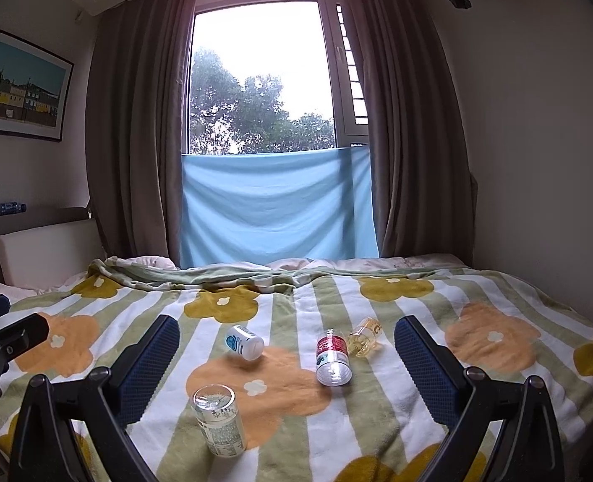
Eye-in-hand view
Does the spot at (361, 429) lie beyond 60 centimetres of the camera? Write 1 for yes and 0 for no.

0

How far off is the striped flowered blanket at (495, 336) from whoever took this picture? Reply in plain English.

Close to 45.8 centimetres.

What depth does the camera see the spot at (412, 213) at? Reply in plain English.

The camera is 121.4 centimetres from the spot at (412, 213).

Could you check if the spot at (386, 82) is closer to the camera than 200 centimetres? Write 1 for yes and 0 for no.

1

From this vantage point, how far off is the spot at (364, 380)? Reply in plain English.

I'd estimate 42.3 centimetres.

